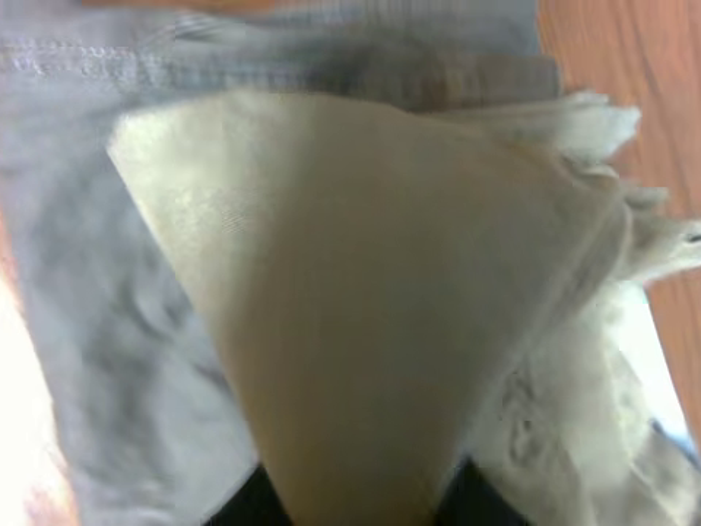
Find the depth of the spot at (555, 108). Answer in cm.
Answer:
It's 24.0 centimeters away.
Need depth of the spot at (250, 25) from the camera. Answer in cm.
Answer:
Maybe 20.2 centimeters.
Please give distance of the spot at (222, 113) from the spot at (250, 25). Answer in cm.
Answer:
I get 4.1 centimeters.
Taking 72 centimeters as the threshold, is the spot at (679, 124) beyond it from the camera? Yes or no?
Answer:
no
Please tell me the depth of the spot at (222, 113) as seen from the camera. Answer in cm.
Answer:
19.6 centimeters from the camera.
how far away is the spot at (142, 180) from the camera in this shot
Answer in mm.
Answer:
Estimated at 192 millimeters.
